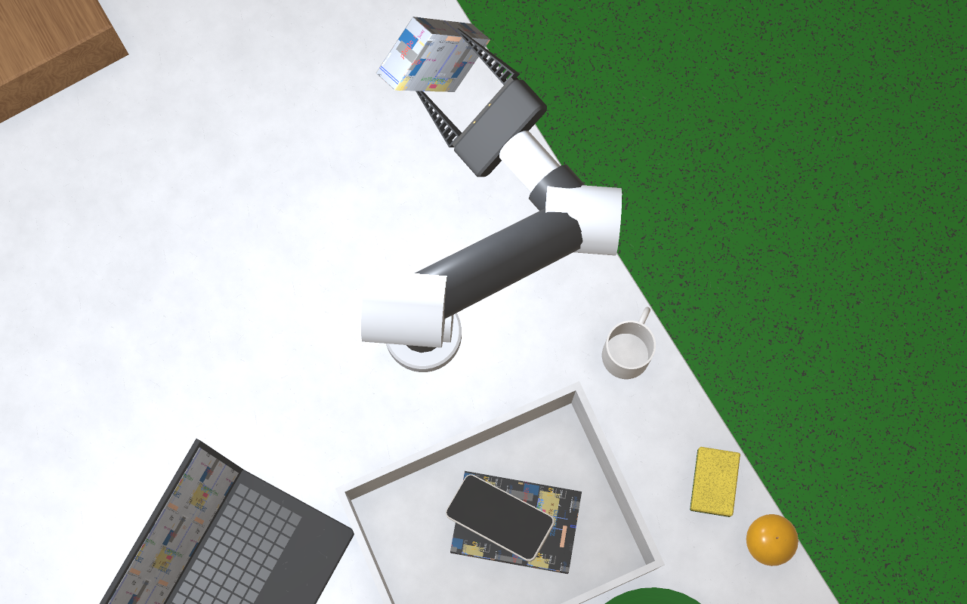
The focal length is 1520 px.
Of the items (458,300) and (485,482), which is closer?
(458,300)

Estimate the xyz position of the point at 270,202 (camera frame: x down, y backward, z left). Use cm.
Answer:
(-16.3, -248.1, 34.8)

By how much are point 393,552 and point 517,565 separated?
0.193 m

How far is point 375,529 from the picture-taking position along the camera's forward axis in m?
2.355

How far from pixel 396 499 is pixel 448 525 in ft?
0.294

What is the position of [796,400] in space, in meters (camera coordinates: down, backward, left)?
(0.214, -3.294, -0.681)

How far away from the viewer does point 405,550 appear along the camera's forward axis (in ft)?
7.703

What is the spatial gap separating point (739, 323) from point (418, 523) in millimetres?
1217

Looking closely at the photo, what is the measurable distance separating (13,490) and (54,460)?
0.251ft

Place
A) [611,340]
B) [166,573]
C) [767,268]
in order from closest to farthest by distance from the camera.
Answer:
1. [166,573]
2. [611,340]
3. [767,268]

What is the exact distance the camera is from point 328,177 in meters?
2.492

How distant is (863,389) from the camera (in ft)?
10.827

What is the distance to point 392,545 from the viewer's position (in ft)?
7.709

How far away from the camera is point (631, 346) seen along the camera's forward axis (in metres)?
2.422

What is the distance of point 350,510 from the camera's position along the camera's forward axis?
224.5 centimetres

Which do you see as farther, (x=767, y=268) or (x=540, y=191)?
(x=767, y=268)

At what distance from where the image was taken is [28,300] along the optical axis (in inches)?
96.14
